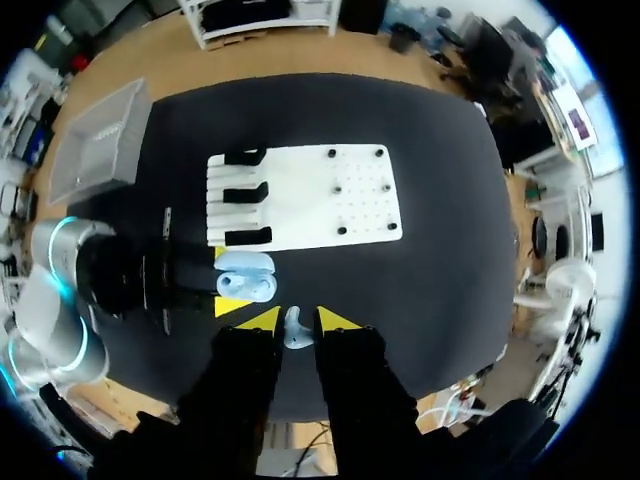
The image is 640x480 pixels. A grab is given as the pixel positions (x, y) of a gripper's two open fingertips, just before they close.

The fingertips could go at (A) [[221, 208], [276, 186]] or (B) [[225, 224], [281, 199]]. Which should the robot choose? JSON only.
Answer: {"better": "A", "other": "slips"}

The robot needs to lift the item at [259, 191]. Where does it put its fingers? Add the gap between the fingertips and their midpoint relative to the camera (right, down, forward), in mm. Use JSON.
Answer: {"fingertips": [[248, 185], [249, 212]], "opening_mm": 41, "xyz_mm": [-84, -51, 297]}

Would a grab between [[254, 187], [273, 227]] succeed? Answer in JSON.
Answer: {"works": false, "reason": "finger_hits_object"}

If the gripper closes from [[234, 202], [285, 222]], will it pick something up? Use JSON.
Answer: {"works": false, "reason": "slips"}

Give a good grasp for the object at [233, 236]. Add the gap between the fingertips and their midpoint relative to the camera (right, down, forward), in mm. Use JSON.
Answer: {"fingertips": [[250, 223], [252, 253]], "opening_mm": 42, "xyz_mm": [-79, 7, 292]}

